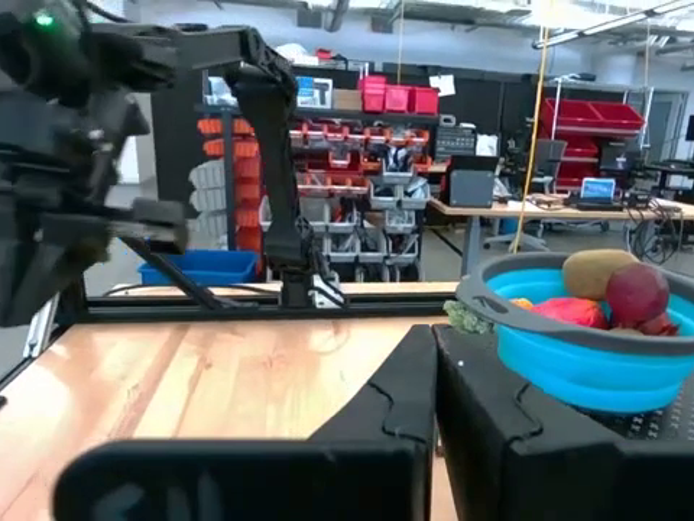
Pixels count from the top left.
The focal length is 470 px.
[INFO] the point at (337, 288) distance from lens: 91 centimeters
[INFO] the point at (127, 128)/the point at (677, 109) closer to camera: The point at (127, 128)
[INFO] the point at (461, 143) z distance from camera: 355 centimeters
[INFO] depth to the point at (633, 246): 282 centimeters
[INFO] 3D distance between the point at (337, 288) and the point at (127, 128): 57 centimeters
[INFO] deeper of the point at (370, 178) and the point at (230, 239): The point at (230, 239)
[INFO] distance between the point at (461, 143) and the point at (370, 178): 143 centimeters
